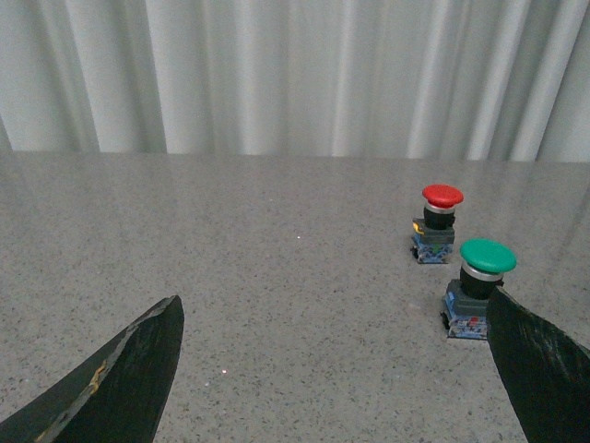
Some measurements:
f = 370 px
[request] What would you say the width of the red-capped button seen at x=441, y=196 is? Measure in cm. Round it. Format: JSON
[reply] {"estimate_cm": 4}
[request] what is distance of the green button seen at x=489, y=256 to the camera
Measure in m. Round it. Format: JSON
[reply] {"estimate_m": 0.26}
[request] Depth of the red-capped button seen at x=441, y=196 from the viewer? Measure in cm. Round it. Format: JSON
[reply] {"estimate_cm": 35}
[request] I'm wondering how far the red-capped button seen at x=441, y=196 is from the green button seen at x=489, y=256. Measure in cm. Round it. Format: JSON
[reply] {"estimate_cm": 10}
